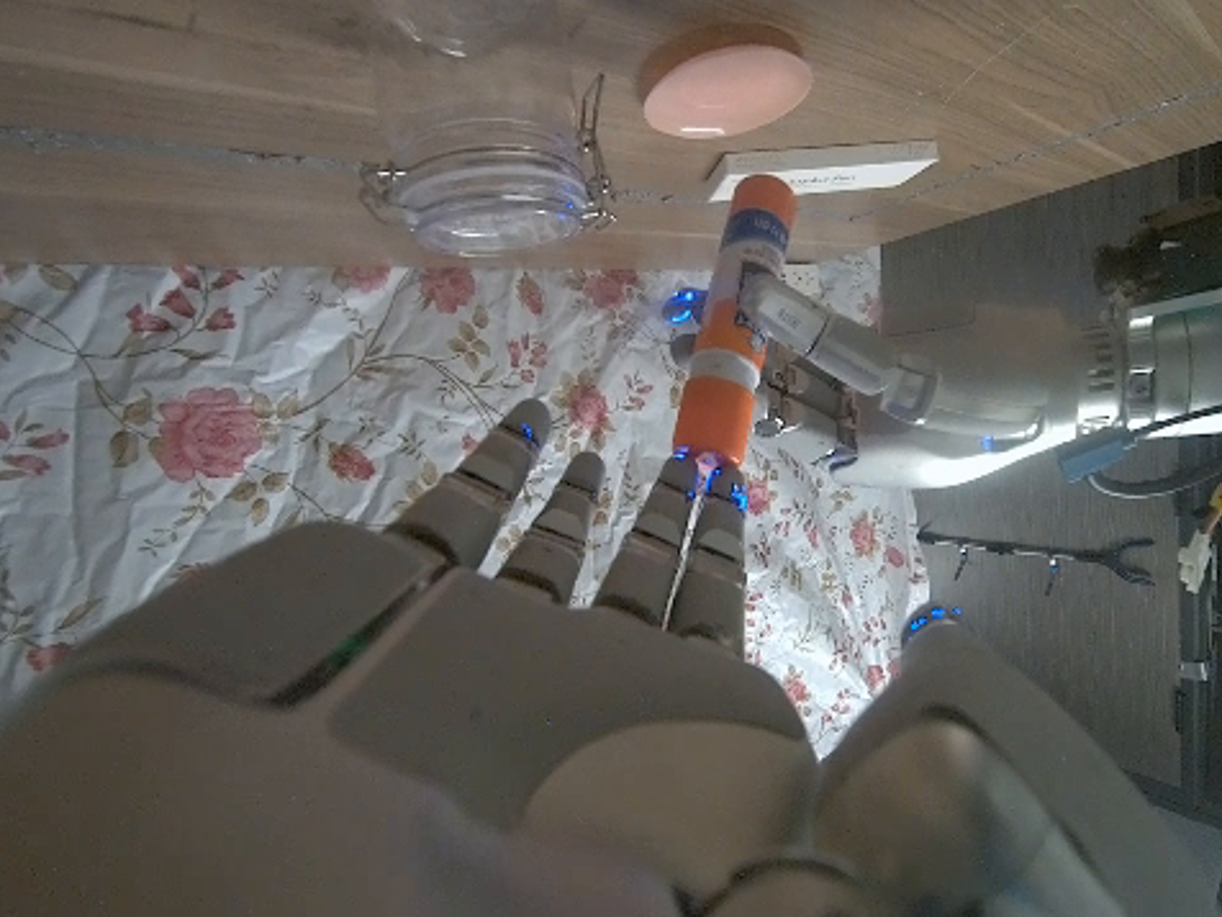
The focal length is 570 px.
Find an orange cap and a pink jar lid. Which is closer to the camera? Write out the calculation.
Orange cap: at (717, 401), depth ≈ 18.5 cm
Pink jar lid: at (727, 86), depth ≈ 32.6 cm
Depths: 18.5 < 32.6
Closer to the camera: orange cap
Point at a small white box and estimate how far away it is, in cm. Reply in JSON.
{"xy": [830, 168], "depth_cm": 46.2}
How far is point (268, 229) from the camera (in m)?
0.456
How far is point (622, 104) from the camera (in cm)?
33.9
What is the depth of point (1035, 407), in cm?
22.3
